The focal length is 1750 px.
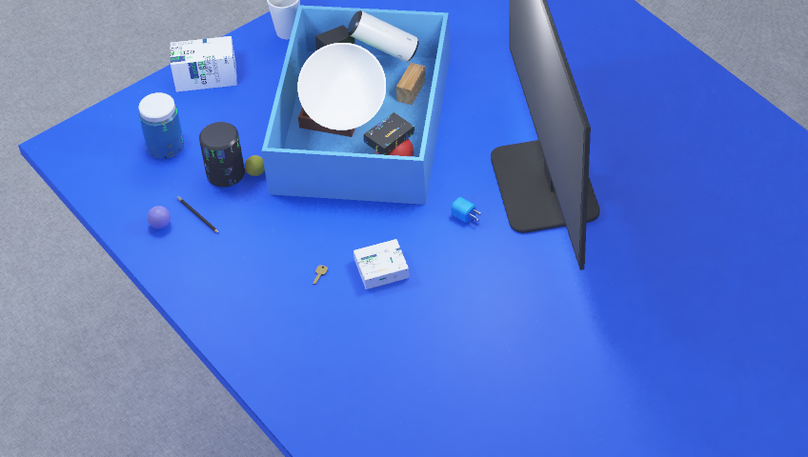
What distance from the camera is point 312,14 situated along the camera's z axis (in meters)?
3.485

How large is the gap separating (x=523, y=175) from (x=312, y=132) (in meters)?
0.428

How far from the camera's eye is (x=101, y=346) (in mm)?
4255

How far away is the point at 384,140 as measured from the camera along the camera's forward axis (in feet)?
10.672

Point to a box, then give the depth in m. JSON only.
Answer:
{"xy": [381, 264], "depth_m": 3.152}

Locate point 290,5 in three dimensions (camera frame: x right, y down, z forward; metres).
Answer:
(-0.233, -0.458, 3.589)

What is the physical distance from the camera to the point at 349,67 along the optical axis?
334.2cm

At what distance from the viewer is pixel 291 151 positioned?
321.9cm

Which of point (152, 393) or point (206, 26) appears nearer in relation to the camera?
point (152, 393)

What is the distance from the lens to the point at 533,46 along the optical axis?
313.5cm

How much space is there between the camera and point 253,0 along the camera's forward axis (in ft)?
16.585

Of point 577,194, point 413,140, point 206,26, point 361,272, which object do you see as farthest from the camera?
point 206,26

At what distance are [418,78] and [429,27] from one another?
0.362 ft

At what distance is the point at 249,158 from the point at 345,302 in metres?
0.379

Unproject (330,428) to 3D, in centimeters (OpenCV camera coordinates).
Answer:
(-12.5, 33.9, 295.6)

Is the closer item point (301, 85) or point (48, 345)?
point (301, 85)

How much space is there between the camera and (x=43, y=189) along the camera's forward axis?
15.111ft

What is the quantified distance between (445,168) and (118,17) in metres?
1.986
